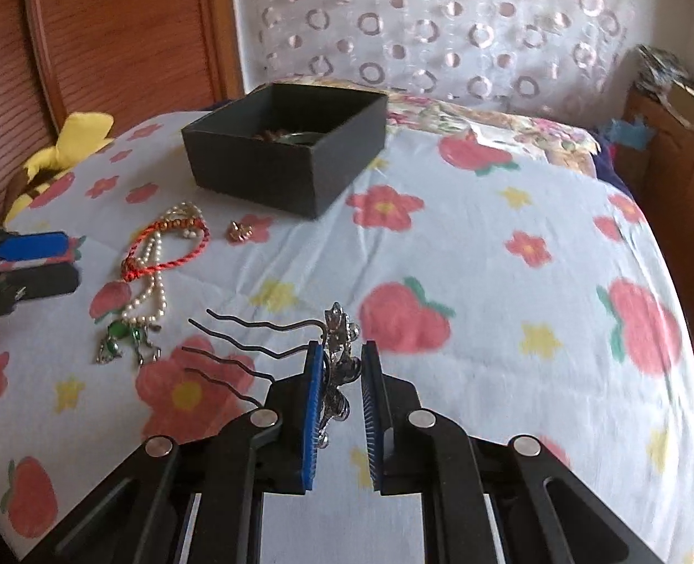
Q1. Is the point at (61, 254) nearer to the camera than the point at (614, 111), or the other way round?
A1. The point at (61, 254).

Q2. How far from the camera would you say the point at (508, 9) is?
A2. 124.3cm.

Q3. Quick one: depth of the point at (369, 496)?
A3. 11.8cm.

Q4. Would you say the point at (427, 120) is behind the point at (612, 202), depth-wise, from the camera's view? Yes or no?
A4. Yes.

